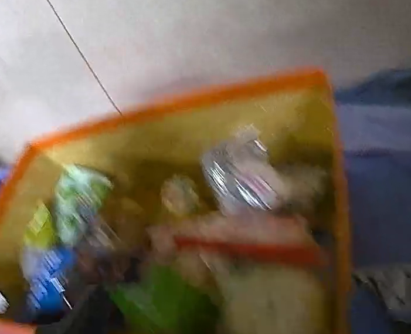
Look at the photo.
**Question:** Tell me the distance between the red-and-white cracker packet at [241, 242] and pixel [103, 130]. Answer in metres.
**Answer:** It's about 0.220 m.

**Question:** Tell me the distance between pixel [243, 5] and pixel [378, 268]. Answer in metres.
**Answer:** It's about 0.278 m.

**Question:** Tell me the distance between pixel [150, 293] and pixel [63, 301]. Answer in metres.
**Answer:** It's about 0.092 m.

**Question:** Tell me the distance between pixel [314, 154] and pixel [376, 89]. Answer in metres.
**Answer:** It's about 0.117 m.

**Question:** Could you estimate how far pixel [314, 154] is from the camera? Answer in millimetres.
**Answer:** 334 mm.

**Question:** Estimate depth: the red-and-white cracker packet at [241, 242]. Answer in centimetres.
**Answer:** Maybe 20.2 cm.

